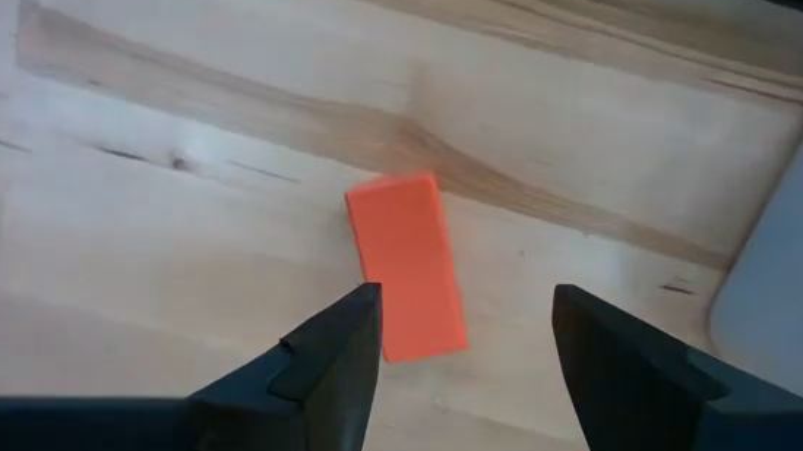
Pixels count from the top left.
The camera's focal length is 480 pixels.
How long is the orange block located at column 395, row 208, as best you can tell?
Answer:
61 millimeters.
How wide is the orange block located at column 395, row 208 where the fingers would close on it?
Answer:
29 millimeters or so.
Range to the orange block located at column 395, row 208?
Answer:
Estimated at 151 millimeters.
